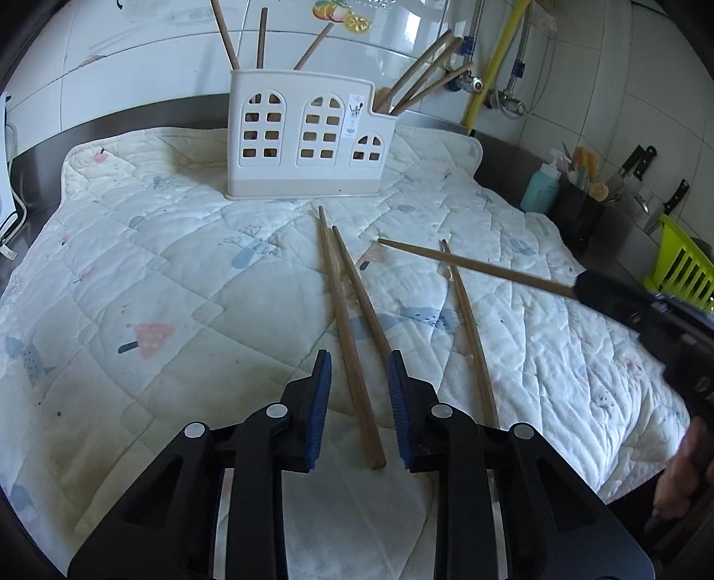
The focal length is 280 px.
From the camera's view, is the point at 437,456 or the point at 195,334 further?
the point at 195,334

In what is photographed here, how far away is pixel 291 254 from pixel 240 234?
53 mm

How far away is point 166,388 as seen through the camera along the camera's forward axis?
0.353 feet

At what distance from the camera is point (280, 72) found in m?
0.193

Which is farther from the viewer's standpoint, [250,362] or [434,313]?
[434,313]

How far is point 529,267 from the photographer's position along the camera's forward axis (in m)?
0.279

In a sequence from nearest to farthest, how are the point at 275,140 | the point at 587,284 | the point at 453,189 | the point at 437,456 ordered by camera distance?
the point at 437,456 < the point at 587,284 < the point at 275,140 < the point at 453,189

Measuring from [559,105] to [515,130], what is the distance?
0.484 ft

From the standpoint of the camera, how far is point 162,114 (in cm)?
25.8

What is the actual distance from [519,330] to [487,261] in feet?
0.318

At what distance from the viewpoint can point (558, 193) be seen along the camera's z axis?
43.9cm

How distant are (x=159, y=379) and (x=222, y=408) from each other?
0.040m

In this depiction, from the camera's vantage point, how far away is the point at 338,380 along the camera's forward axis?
0.137 m

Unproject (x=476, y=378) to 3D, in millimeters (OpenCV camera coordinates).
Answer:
(72, 55, 152)

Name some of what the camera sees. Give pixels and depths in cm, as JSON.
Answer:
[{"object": "quilted cloth", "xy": [170, 277], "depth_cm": 16.3}, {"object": "single chopstick", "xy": [469, 330], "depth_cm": 18.1}]

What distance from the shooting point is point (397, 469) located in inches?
4.14

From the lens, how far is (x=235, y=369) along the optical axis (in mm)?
128

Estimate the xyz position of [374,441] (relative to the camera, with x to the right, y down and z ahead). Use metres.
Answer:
(0.007, 0.071, 0.114)
